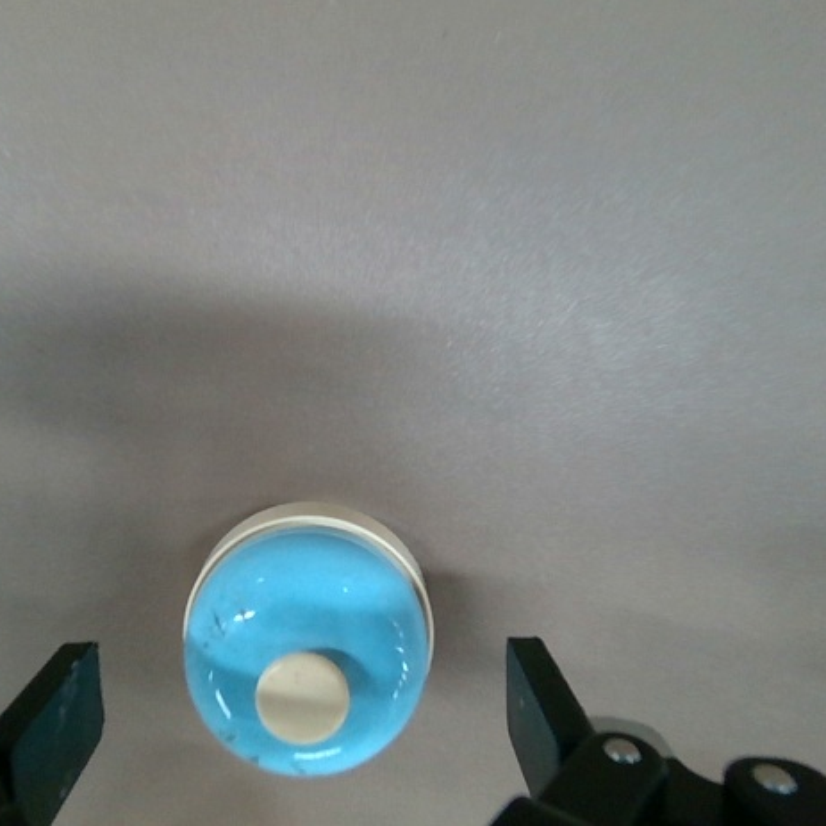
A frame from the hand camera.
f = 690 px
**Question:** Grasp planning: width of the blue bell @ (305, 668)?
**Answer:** approx. 5.5 cm

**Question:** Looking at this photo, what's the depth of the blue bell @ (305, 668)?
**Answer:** approx. 14.3 cm

